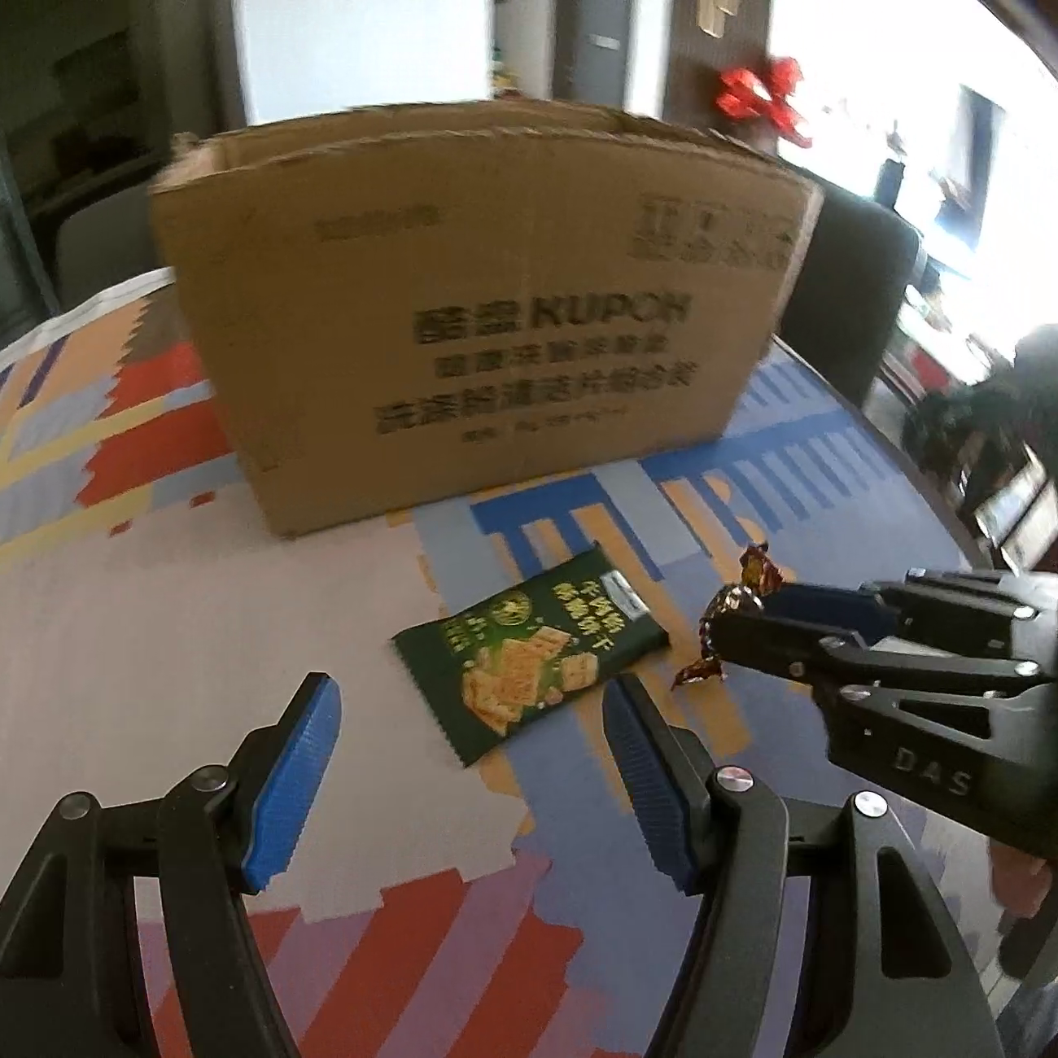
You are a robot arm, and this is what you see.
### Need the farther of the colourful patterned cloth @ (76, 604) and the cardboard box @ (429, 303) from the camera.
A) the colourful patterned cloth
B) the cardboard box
A

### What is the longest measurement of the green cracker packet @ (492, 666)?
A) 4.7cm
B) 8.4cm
B

